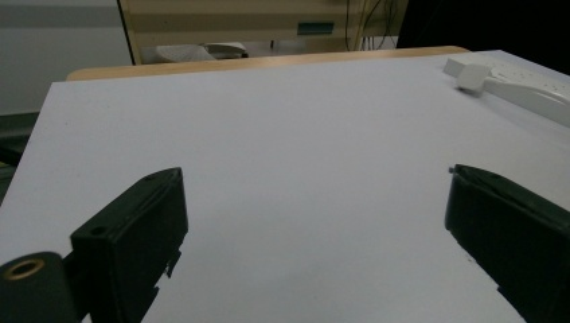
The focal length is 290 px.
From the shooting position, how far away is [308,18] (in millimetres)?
1508

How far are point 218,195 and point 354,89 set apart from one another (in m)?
0.261

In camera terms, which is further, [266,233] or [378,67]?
[378,67]

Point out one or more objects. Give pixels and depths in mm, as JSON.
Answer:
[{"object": "power strip", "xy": [518, 84], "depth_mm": 400}]

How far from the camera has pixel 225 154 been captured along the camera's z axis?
0.267 meters

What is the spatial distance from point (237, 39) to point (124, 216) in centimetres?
151.0

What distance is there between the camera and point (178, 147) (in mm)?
270

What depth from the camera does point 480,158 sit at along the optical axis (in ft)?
0.972

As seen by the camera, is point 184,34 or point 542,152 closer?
point 542,152

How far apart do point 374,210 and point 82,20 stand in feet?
4.456

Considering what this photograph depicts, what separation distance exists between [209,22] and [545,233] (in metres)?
1.485

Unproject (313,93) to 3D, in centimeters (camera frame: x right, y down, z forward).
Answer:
(3.7, -8.9, 38.1)

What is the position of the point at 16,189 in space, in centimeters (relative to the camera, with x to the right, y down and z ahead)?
(-20.0, 2.0, 21.5)

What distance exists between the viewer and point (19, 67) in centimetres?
111.8

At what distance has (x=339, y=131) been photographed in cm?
31.4

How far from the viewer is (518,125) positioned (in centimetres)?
35.9

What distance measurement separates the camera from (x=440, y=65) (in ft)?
1.684

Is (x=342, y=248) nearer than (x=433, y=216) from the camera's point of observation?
Yes
